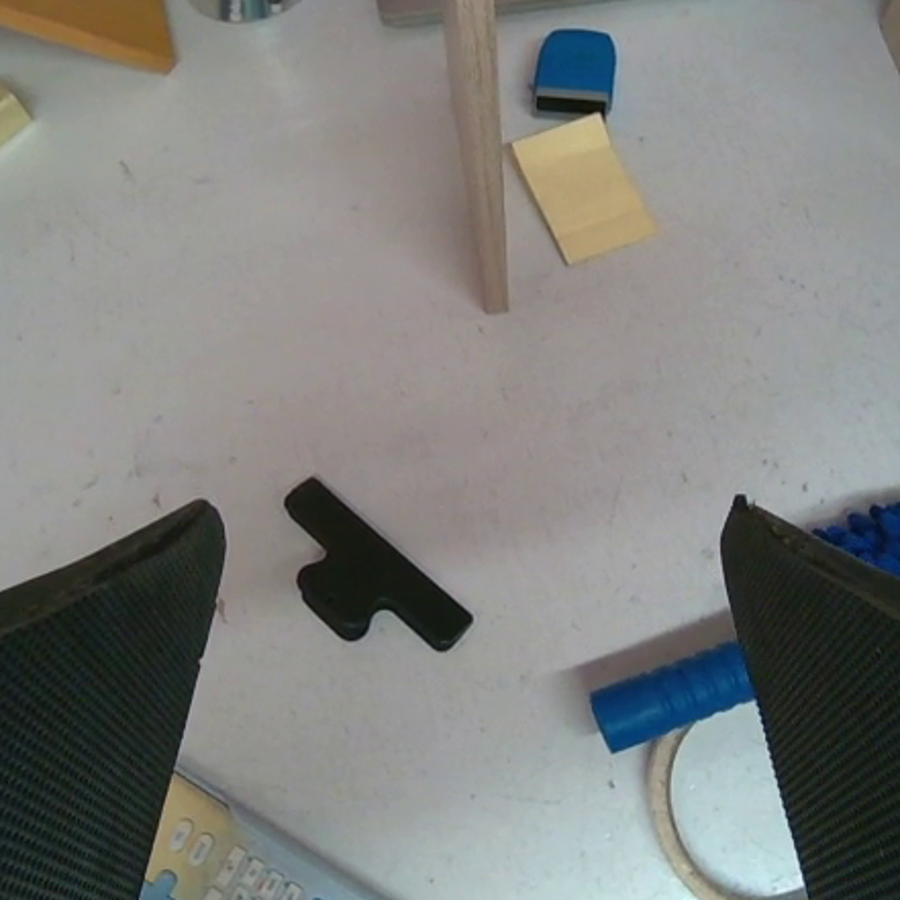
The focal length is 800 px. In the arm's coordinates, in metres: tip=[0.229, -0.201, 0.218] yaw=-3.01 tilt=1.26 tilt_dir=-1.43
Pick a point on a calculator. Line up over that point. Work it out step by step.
Calculator: pixel (235, 866)
Spot straight below the gripper: (496, 649)
Gap right in the image ≈ -0.102 m
Gap up in the image ≈ -0.082 m
Image right, in the arm's axes = (cos(yaw), sin(yaw)) = (cos(-3.01), sin(-3.01)) = (-0.991, -0.131)
Image up, in the arm's axes = (-sin(yaw), cos(yaw)) = (0.131, -0.991)
Move = gap right · image right + gap up · image up = -0.102 · (-0.991, -0.131) + (-0.082) · (0.131, -0.991) = (0.090, 0.095) m
Target = tip + move = (0.229, -0.201) + (0.090, 0.095) = (0.319, -0.106) m
Length of the move = √(0.090² + 0.095²) = 0.131 m
Already lined up (within 0.02 m)? 0.131 ≥ 0.02, so no
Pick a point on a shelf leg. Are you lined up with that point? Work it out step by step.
Shelf leg: pixel (476, 119)
Spot straight below the gripper: (496, 649)
Gap right in the image ≈ -0.002 m
Gap up in the image ≈ 0.158 m
Image right, in the arm's axes = (cos(yaw), sin(yaw)) = (cos(-3.01), sin(-3.01)) = (-0.991, -0.131)
Image up, in the arm's axes = (-sin(yaw), cos(yaw)) = (0.131, -0.991)
Move = gap right · image right + gap up · image up = -0.002 · (-0.991, -0.131) + 0.158 · (0.131, -0.991) = (0.023, -0.156) m
Target = tip + move = (0.229, -0.201) + (0.023, -0.156) = (0.252, -0.357) m
Length of the move = √(0.023² + (-0.156)²) = 0.158 m
Lined up (within 0.02 m)? 0.158 ≥ 0.02, so no
